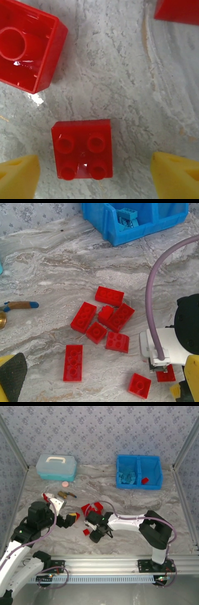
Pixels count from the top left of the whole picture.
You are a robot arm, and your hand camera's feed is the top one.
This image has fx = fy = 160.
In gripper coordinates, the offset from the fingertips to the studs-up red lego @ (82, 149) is 7 mm left, 11 mm up and 2 mm back.
